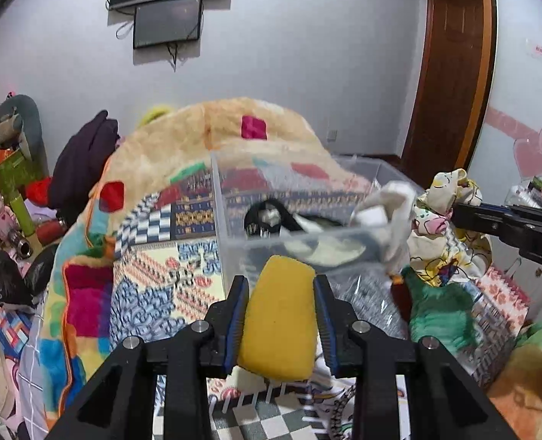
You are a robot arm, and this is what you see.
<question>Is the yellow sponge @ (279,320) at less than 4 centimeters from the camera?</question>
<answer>no</answer>
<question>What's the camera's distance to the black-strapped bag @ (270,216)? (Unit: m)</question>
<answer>I'd say 0.221 meters.</answer>
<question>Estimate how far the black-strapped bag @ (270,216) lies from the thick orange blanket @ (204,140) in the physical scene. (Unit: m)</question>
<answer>Estimated: 0.516 meters.</answer>
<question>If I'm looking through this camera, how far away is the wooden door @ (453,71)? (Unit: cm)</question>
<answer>It's about 121.1 centimeters away.</answer>
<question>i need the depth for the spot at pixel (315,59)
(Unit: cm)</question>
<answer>Around 136.2 centimeters.</answer>
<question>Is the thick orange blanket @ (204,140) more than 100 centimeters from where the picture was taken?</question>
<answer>no</answer>
